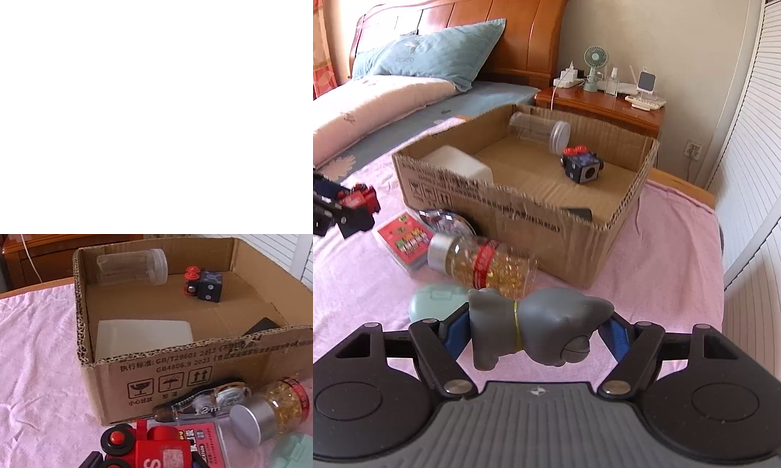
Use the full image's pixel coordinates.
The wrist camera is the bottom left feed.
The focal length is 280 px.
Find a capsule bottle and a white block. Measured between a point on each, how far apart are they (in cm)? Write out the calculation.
Capsule bottle: at (276, 408), depth: about 20.5 cm
White block: at (145, 338), depth: about 23.2 cm
Gap across the image: about 12.0 cm
Depth gap = 23.2 - 20.5 = 2.7 cm
Distance = sqrt(gap across the image^2 + depth gap^2) = sqrt(12.0^2 + 2.7^2) = 12.3 cm
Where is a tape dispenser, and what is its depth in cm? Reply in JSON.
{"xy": [208, 398], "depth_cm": 22.9}
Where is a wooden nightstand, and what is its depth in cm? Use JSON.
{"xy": [73, 238], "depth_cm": 77.1}
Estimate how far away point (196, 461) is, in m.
0.122
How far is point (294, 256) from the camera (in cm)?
59.3
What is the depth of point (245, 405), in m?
0.206
